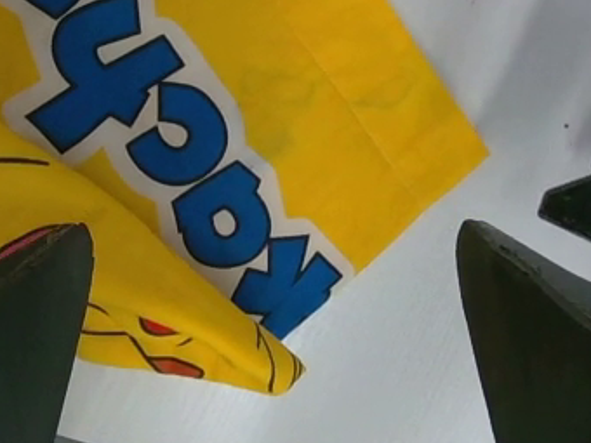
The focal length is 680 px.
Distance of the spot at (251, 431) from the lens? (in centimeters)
35 cm.
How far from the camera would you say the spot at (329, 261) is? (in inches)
13 in.
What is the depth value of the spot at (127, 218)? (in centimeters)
25 cm.
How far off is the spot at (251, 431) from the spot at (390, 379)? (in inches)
3 in.
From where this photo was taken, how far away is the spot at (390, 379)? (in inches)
15 in.
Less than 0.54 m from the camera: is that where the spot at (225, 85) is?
Yes.
